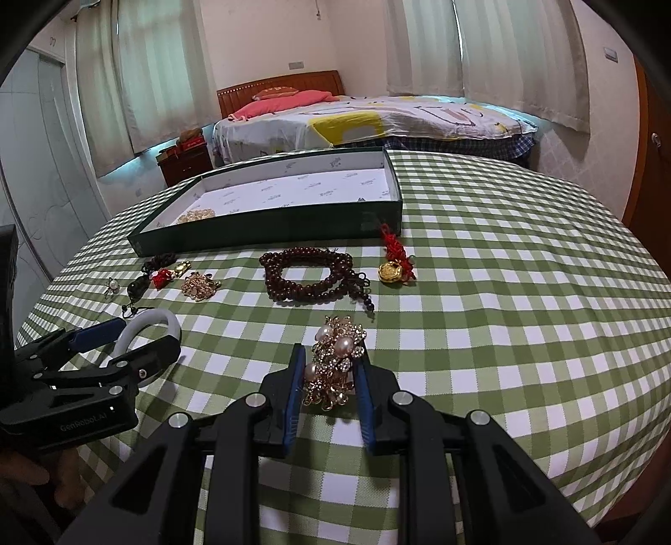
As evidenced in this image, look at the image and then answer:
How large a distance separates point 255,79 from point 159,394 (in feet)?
9.42

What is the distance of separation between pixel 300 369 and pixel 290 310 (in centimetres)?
7.4

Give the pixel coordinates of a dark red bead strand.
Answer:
(315, 275)

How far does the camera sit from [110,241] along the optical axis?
0.38 meters

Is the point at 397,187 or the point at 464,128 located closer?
the point at 397,187

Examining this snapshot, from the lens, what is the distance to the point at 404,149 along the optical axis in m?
0.67

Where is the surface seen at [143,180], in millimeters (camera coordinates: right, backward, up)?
(-1810, -1893, 1057)

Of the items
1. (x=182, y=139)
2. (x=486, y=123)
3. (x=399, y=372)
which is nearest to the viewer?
(x=399, y=372)

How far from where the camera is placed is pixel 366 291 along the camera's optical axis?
176mm

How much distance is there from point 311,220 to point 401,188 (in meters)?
0.15

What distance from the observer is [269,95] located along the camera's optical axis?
70.21 inches

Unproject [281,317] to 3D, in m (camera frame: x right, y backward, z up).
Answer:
(-0.030, -0.169, -0.020)

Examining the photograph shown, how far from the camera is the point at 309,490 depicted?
8.6 centimetres

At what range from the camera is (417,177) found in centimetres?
32.7

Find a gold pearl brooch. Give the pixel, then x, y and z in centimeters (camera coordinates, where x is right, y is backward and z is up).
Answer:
(334, 365), at (0.3, -11.3, -3.5)

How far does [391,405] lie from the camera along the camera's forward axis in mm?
74

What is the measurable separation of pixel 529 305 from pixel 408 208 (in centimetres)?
16.2

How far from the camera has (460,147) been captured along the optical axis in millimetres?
778

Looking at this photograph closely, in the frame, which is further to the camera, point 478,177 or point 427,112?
point 427,112
